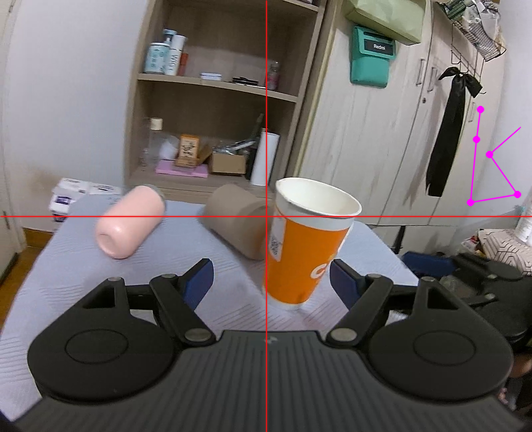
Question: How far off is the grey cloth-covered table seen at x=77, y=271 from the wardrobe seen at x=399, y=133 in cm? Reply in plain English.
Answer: approx 90.3 cm

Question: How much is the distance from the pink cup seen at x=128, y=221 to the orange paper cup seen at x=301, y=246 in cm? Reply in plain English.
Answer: Approximately 20.2 cm.

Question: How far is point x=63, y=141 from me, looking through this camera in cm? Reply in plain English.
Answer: Point x=63, y=141 sits about 81.1 cm away.

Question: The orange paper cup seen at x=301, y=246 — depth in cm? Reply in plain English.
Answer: It's 22.3 cm away.

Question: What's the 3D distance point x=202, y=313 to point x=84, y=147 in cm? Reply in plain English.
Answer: Somewhere around 104.9 cm.

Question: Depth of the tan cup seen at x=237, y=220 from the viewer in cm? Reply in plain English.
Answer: Close to 32.0 cm.

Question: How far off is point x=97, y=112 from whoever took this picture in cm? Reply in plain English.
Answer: 81.2 cm or so.

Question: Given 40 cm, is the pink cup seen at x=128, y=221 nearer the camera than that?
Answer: yes

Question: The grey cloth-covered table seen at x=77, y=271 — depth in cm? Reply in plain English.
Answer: Looks like 21.9 cm.

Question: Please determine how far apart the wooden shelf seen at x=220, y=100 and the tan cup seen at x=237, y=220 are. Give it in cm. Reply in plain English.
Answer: Looks like 70.7 cm.

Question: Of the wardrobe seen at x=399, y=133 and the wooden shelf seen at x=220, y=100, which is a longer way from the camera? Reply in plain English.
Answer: I'd go with the wooden shelf.

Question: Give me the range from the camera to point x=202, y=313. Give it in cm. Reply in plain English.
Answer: About 23.4 cm from the camera.

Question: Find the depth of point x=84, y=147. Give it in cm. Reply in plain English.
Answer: 85.9 cm.

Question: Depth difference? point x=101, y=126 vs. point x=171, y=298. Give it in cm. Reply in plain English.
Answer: 76.9 cm behind.

